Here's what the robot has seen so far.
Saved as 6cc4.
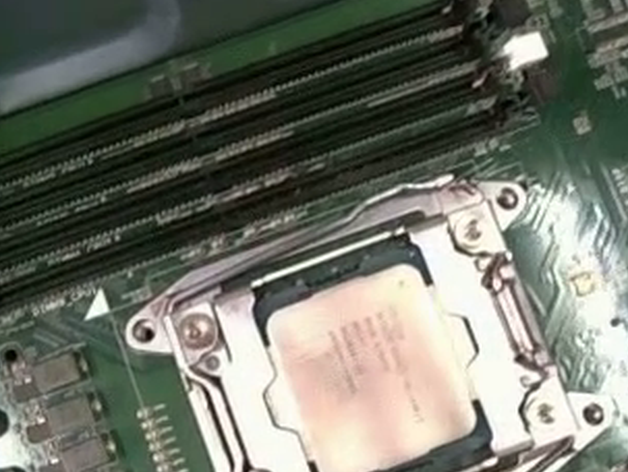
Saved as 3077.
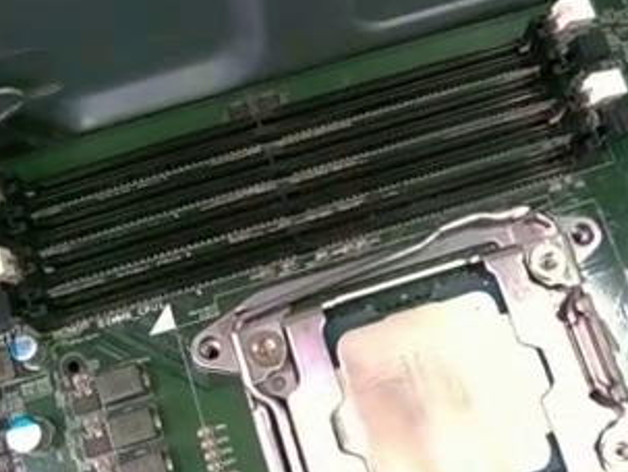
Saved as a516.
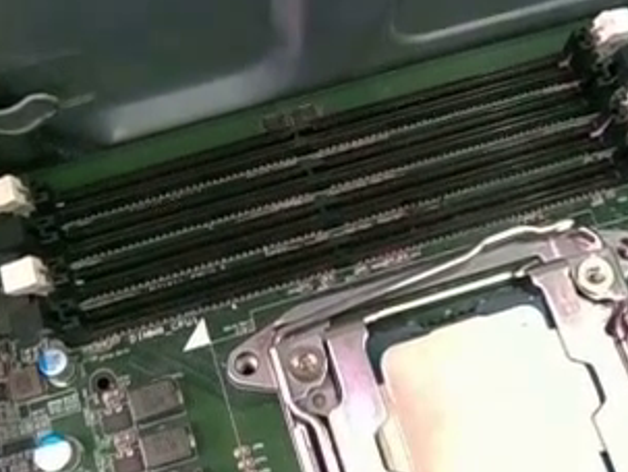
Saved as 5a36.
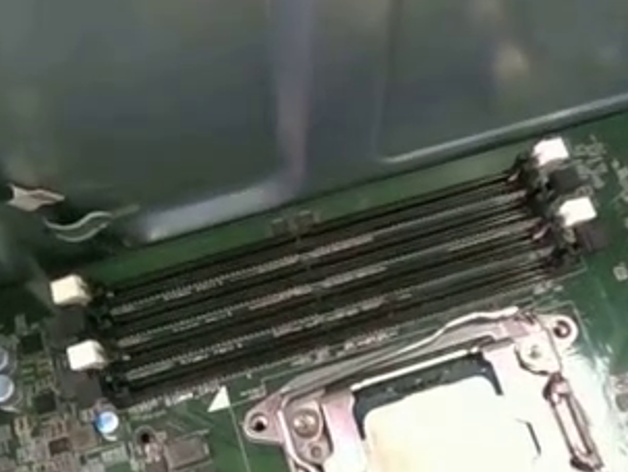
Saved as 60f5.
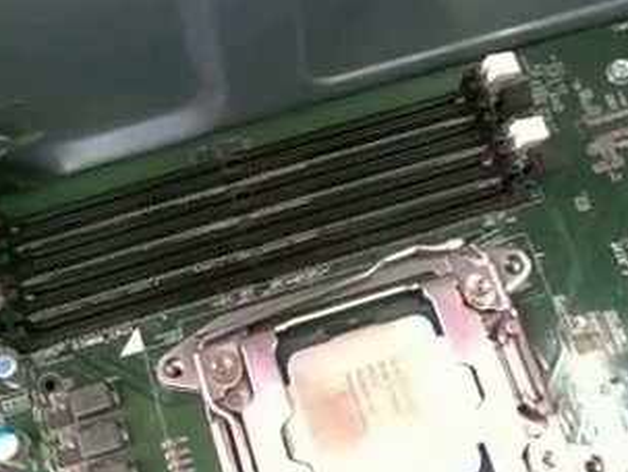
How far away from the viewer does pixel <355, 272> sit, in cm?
22
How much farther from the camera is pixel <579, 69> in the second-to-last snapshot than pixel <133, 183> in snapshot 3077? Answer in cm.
4
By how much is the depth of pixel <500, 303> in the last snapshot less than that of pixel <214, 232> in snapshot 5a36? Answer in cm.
4
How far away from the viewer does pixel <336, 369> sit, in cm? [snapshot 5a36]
24
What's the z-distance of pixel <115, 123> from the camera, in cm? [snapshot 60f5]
23
